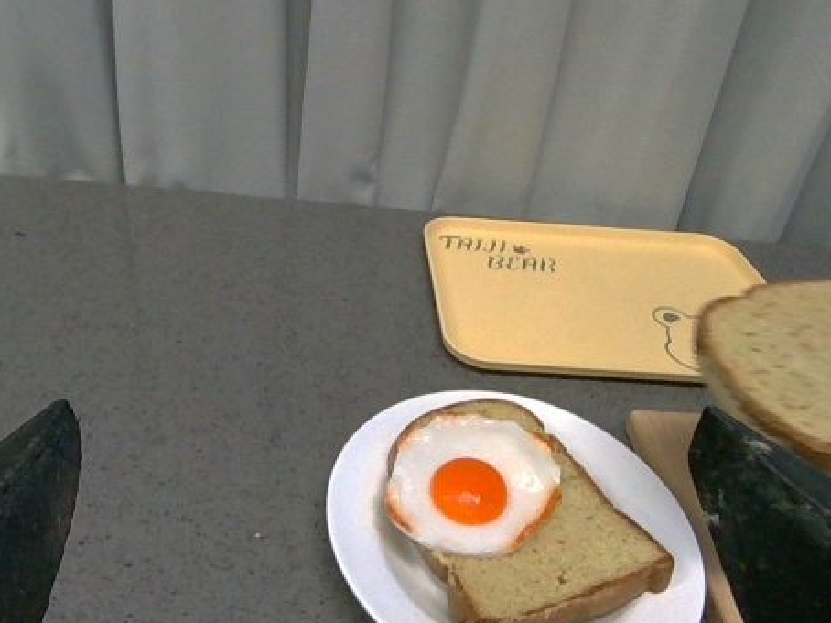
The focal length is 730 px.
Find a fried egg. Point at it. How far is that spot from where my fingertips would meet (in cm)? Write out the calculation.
Where the fingertips would meet: pixel (386, 428), depth ≈ 10.2 cm
Fried egg: pixel (473, 484), depth ≈ 37.8 cm
Ahead = object depth - fingertip depth = 37.8 - 10.2 = 27.6 cm
Right of the fingertips ≈ 7.3 cm
Down from the fingertips ≈ 8.0 cm
Straight-line distance = sqrt(ahead^2 + right^2 + down^2) = sqrt(27.6^2 + 7.3^2 + 8.0^2) = 29.6 cm
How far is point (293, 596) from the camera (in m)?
0.380
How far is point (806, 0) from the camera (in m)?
0.632
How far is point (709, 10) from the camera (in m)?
0.623
